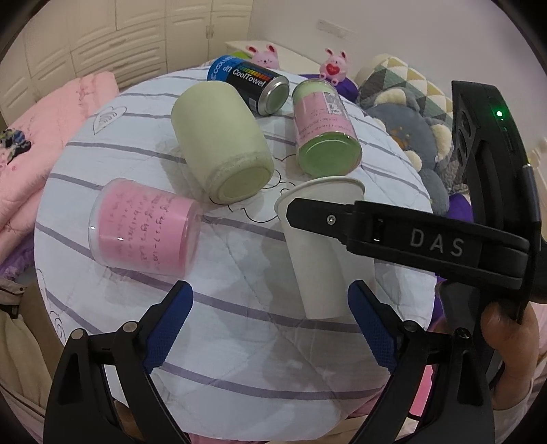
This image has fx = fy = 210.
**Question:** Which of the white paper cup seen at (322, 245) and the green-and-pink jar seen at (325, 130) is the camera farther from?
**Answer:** It's the green-and-pink jar.

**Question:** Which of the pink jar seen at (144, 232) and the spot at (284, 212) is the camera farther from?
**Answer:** It's the spot at (284, 212).

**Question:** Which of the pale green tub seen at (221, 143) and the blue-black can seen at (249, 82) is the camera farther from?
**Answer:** It's the blue-black can.

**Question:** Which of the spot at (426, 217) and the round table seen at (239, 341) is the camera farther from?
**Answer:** It's the round table seen at (239, 341).

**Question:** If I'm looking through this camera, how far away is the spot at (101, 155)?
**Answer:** I'd estimate 7.4 in.

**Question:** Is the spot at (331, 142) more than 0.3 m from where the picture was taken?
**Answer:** no

